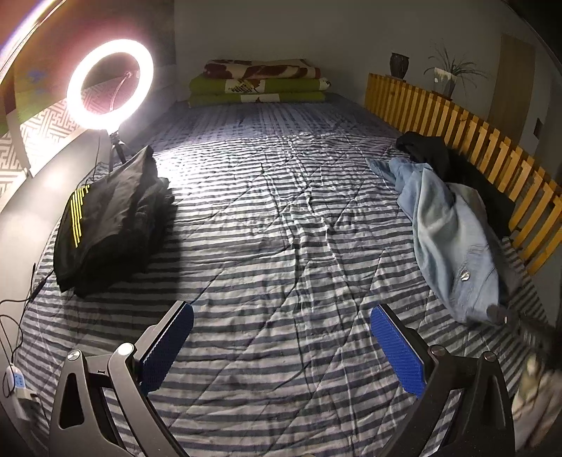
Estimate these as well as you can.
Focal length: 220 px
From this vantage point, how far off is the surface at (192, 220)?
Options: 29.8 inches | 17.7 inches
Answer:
17.7 inches
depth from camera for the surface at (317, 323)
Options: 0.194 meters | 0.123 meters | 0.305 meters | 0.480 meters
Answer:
0.305 meters
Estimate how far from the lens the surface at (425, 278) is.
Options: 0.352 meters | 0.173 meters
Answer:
0.352 meters
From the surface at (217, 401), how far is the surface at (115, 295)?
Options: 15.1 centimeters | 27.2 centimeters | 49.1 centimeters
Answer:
27.2 centimeters
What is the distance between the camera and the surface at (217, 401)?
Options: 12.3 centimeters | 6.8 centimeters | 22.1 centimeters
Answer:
22.1 centimeters
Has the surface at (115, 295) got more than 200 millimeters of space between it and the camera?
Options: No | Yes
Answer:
Yes
